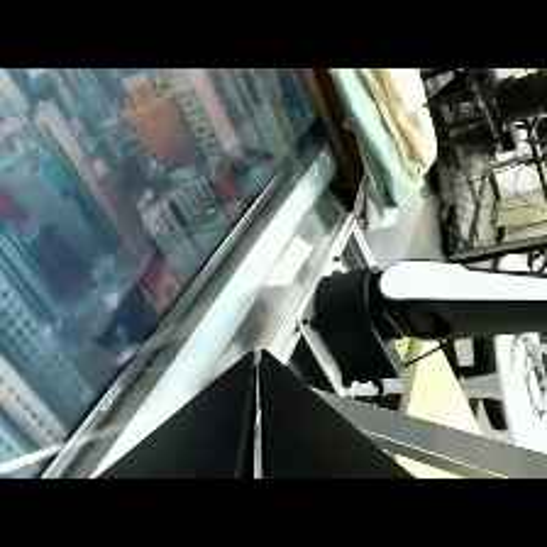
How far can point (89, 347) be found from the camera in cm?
48.1

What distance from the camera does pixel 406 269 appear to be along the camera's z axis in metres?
0.662

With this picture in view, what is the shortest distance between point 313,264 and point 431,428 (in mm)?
338

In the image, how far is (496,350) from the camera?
1.457 m

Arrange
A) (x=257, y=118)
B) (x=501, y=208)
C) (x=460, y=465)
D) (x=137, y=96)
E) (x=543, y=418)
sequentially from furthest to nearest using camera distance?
(x=501, y=208), (x=543, y=418), (x=257, y=118), (x=137, y=96), (x=460, y=465)

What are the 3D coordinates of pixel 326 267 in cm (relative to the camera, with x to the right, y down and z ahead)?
(9.2, -2.0, 76.2)

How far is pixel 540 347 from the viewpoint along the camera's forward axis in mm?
1716

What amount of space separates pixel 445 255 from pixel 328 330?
3.012 meters

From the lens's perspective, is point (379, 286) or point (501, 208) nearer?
point (379, 286)

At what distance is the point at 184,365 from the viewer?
54.3 centimetres

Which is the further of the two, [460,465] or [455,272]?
[455,272]

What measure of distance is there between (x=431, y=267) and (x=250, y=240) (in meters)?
0.204

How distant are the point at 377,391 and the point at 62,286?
493mm

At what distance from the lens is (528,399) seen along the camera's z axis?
5.233ft

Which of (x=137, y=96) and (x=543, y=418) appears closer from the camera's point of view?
(x=137, y=96)

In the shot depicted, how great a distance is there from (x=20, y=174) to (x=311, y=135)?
0.494 m

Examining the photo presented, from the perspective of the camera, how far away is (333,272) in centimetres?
77.2

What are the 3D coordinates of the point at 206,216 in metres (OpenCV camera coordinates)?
(-0.052, -0.072, 0.630)

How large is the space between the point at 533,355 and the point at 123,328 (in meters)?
1.530

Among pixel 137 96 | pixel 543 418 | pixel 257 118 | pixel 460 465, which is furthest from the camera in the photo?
pixel 543 418

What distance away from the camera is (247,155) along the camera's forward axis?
0.708 metres

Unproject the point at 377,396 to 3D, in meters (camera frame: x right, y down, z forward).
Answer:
(0.166, 0.156, 0.799)

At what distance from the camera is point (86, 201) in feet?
1.618
